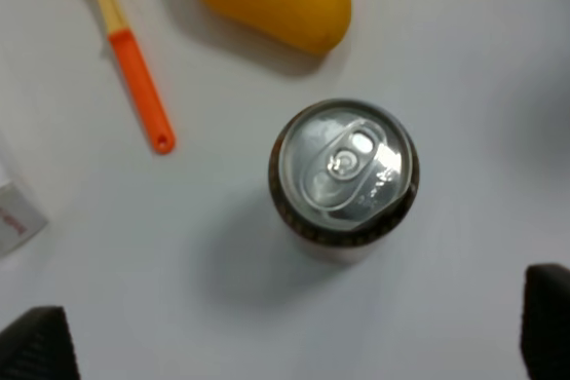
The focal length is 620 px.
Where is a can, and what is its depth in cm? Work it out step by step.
Position in the image: (343, 160)
Endpoints: (288, 225), (397, 121)
Size in the image = √((397 - 288)² + (225 - 121)²) = 151 px
Real size ≈ 6.1 cm
Depth = focal length × real size / size in the image = 620 × 6.1 / 151 = 25.0 cm
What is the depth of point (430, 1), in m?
0.39
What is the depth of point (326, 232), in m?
0.24
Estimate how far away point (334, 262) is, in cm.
34.7
